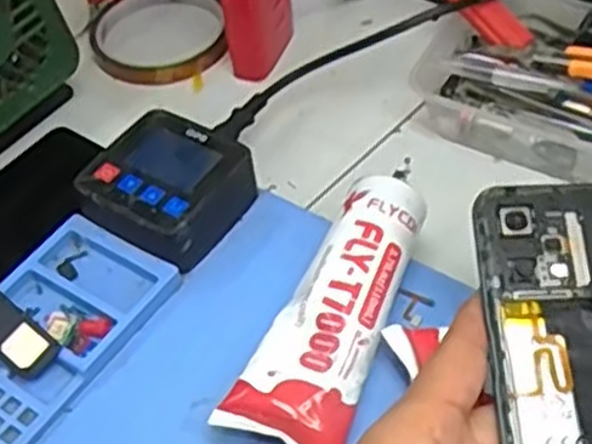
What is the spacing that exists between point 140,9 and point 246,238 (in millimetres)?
220

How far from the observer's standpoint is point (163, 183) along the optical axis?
1.359ft

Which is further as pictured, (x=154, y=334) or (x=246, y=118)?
(x=246, y=118)

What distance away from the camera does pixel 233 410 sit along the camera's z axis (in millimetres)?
341

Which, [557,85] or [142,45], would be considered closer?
[557,85]

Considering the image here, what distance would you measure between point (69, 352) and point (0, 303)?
0.045m

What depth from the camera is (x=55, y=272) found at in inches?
16.17

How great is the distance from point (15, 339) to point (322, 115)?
0.217 m

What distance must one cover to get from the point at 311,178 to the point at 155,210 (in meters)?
0.098

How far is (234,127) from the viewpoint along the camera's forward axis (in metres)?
0.462

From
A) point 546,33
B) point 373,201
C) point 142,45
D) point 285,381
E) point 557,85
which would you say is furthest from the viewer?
point 142,45

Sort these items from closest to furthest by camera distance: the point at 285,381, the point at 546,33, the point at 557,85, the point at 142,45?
1. the point at 285,381
2. the point at 557,85
3. the point at 546,33
4. the point at 142,45

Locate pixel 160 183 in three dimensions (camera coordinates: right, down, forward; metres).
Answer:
(-0.067, -0.019, 0.414)

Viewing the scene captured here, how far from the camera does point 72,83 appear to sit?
20.45 inches

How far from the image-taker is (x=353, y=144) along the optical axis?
47.7 centimetres

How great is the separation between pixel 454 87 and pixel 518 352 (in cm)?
23.6

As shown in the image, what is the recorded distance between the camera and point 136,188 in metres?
0.412

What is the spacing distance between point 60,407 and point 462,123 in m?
0.258

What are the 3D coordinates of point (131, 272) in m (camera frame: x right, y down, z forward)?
(-0.082, 0.025, 0.410)

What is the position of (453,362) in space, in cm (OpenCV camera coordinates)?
(5.5, 4.9, 29.2)

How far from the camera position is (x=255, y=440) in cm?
34.9

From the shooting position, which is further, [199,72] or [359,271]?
[199,72]

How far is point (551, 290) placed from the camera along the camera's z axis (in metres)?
0.313
